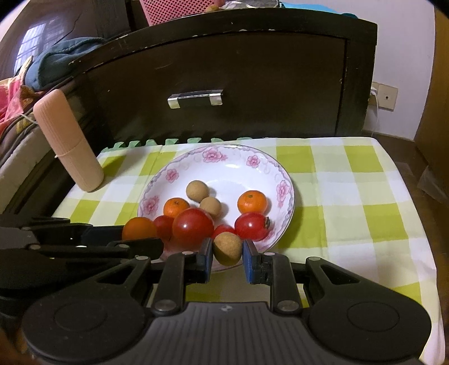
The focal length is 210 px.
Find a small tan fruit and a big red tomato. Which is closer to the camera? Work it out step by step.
Small tan fruit: pixel (228, 247), depth: about 13.2 cm
Big red tomato: pixel (192, 225), depth: about 19.8 cm
Compare the depths: 13.2 < 19.8
Answer: small tan fruit
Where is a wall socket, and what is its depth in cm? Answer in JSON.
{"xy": [387, 94], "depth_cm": 50.5}
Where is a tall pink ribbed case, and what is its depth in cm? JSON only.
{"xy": [59, 127], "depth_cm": 21.9}
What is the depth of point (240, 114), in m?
0.316
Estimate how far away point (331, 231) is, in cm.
21.2
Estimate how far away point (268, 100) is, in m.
0.288
